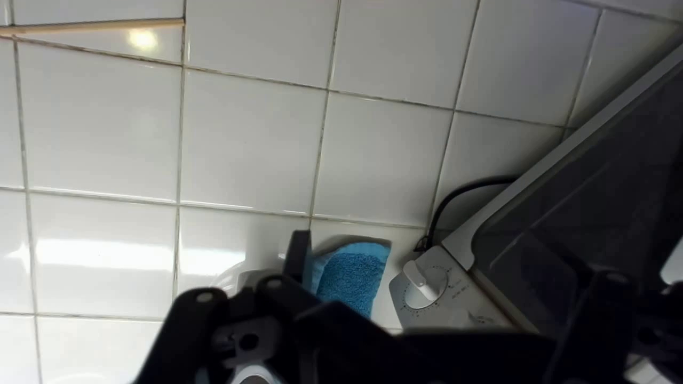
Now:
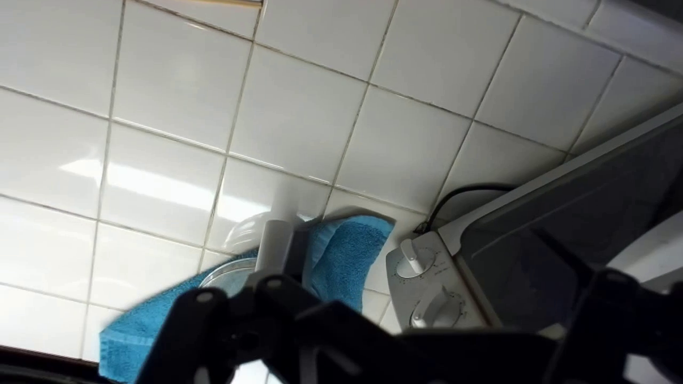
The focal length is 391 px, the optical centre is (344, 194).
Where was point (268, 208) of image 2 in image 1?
[242, 256]
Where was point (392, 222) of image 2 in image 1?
[388, 244]
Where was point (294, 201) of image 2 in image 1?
[270, 243]
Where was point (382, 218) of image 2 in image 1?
[375, 243]
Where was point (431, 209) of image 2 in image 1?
[429, 220]
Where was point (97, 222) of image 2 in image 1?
[35, 316]
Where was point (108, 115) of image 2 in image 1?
[23, 185]
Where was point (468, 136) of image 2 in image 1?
[452, 129]
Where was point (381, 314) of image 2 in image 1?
hidden
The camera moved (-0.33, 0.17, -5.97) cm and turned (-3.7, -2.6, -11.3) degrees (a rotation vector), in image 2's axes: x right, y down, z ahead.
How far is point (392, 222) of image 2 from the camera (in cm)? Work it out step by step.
In image 1: (388, 244)
Lens distortion: small
Without the rotation = (388, 244) rotated by (3.7, 2.6, 11.3) degrees = (397, 228)
Shift in y = 228 − 222 = 6 px, too small to triangulate
Estimated depth ≈ 43.1 cm
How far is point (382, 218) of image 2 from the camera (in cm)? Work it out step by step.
In image 1: (375, 243)
Lens distortion: small
Without the rotation = (375, 243) rotated by (3.7, 2.6, 11.3) degrees = (385, 225)
Shift in y = 225 − 218 = 7 px, too small to triangulate
Estimated depth ≈ 42.9 cm
